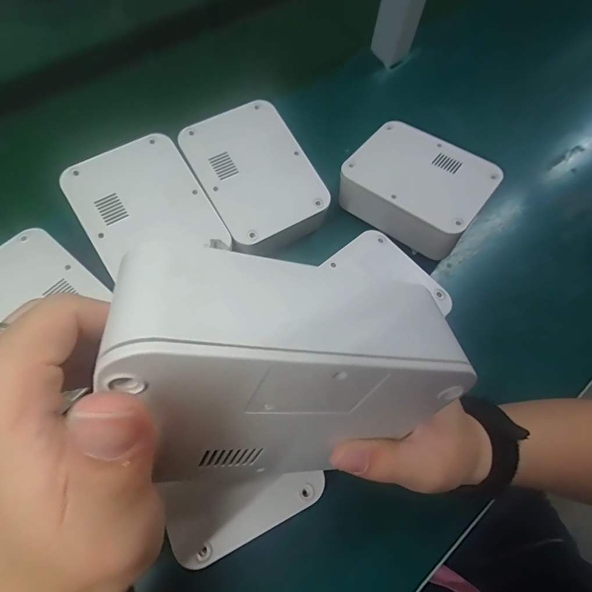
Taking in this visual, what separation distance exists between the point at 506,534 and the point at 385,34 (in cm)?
59.8

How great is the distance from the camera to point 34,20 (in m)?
0.557

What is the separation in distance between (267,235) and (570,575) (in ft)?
1.524

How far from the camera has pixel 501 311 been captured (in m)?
0.367

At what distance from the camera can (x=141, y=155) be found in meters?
0.312

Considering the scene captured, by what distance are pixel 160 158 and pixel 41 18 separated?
1.584ft

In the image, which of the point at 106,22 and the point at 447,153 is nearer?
the point at 447,153

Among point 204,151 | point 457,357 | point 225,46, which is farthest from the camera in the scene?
point 225,46

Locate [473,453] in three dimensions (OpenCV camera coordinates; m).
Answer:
(0.092, 0.082, 0.188)

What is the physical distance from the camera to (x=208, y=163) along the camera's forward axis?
32.2cm

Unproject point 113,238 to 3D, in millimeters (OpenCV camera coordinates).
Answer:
(-147, -46, 291)

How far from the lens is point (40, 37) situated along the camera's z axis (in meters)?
0.574

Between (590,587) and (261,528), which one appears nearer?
(261,528)

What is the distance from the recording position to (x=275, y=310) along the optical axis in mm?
118

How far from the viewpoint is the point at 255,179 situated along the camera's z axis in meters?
0.327

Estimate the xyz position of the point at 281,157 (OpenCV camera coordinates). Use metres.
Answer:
(-0.013, -0.127, 0.334)

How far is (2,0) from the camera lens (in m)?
0.521

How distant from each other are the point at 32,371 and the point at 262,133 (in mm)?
292

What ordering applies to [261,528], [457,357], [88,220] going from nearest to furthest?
[457,357] < [261,528] < [88,220]

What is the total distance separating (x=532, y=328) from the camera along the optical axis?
359mm

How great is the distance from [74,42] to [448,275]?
70.3 cm

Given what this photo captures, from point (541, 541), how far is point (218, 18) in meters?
0.959

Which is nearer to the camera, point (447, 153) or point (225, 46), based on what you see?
point (447, 153)
